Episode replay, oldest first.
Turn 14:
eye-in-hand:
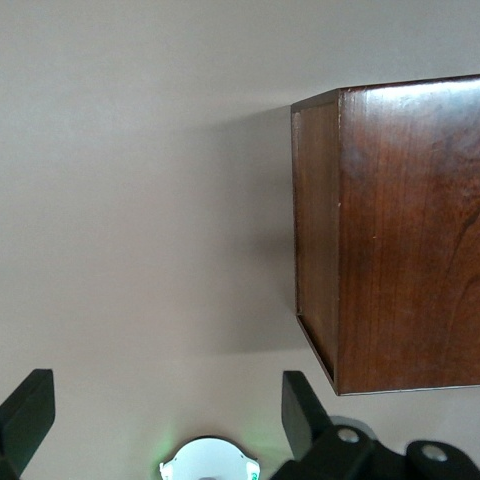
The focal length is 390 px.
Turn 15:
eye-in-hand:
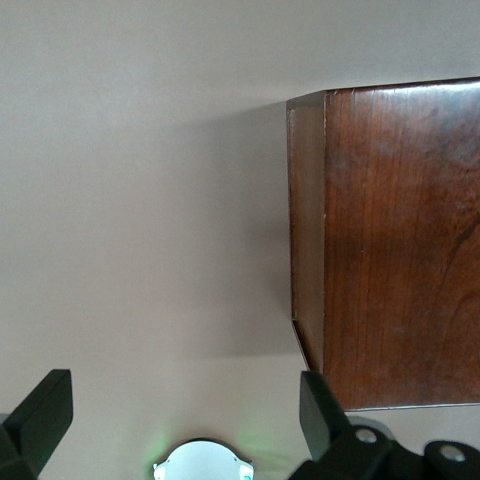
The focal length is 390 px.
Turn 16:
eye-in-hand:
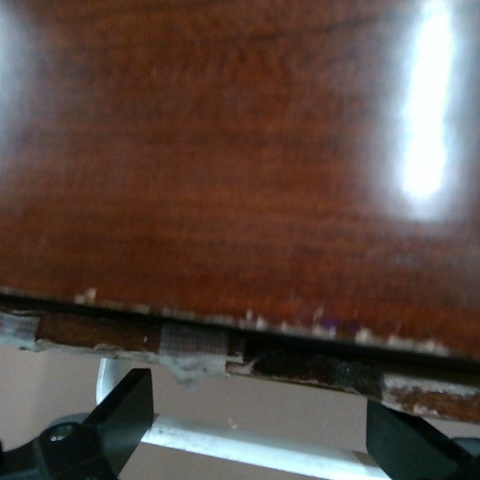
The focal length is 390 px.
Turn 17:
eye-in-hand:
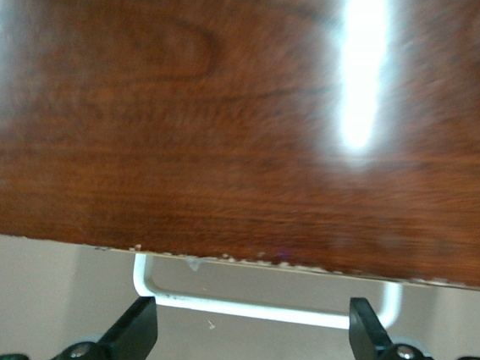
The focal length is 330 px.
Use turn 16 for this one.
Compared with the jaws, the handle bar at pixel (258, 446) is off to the left.
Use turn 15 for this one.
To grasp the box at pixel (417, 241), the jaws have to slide right.
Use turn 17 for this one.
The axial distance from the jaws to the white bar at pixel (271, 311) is 35 mm.
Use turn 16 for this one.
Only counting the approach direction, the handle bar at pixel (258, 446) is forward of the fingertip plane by 76 mm.
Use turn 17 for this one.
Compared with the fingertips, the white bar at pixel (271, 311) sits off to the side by 9 mm to the right.
